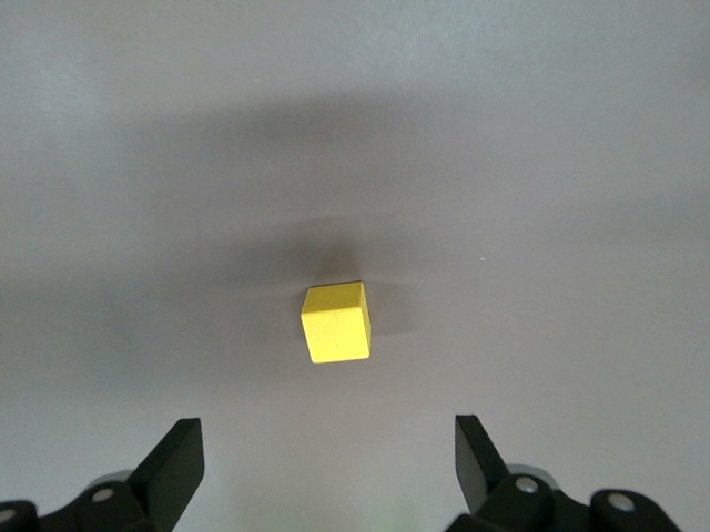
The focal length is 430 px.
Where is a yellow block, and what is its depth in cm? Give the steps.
Location: (334, 315)
Opposite edges: (331, 285), (340, 360)
Size in the image = sqrt((340 - 331)^2 + (360 - 285)^2) = 76 px
True size: about 6.4 cm
Depth = focal length * true size / size in the image = 430 * 6.4 / 76 = 36.2 cm
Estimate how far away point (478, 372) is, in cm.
41.2
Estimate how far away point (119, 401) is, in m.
0.453
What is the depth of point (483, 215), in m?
0.348
